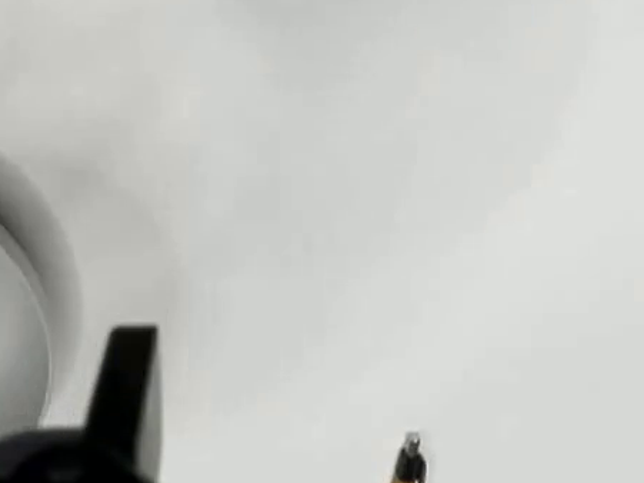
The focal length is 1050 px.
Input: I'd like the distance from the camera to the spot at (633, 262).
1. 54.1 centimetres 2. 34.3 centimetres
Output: 1
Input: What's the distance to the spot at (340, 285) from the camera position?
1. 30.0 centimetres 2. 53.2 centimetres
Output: 2
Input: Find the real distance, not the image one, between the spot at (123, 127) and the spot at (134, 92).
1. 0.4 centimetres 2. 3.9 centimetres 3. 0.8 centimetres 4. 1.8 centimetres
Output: 4
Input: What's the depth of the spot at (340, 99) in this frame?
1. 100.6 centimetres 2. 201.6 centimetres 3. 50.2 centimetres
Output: 3
